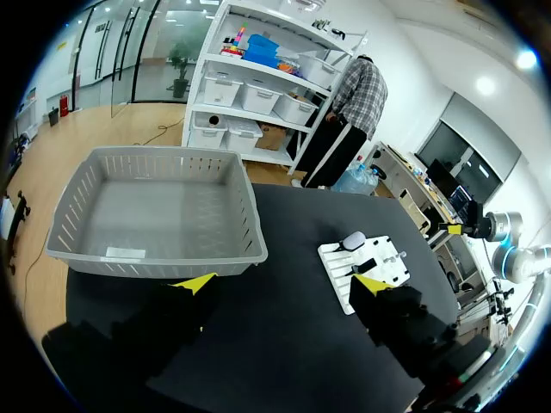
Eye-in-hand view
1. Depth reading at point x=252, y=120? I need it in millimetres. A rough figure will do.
1661 mm
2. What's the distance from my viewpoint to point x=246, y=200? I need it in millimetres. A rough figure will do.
285 mm
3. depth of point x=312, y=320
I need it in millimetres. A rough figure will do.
255 mm
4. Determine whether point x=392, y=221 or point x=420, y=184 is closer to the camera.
point x=392, y=221
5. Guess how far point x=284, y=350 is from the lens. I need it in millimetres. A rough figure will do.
204 mm
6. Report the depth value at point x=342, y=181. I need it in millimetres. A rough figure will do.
1952 mm
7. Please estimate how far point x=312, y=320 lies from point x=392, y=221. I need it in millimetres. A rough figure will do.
533 mm
